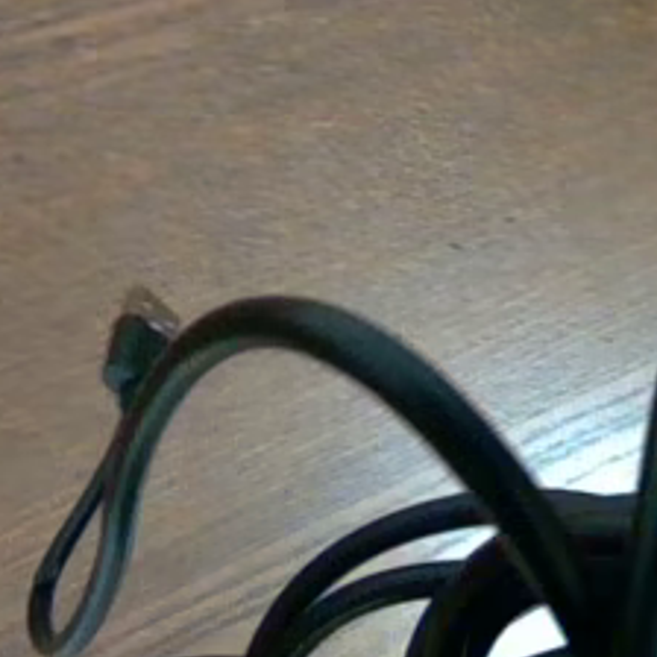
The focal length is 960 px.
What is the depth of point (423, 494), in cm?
30.0
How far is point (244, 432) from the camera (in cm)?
26.9
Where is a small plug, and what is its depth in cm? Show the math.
Pixel: (142, 332)
Opposite edges: (106, 386), (159, 301)
Size in the image = sqrt((159 - 106)^2 + (386 - 301)^2) = 100 px
Actual size ≈ 2.7 cm
Depth = focal length * actual size / size in the image = 960 * 2.7 / 100 = 25.9 cm
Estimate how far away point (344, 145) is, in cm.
27.4
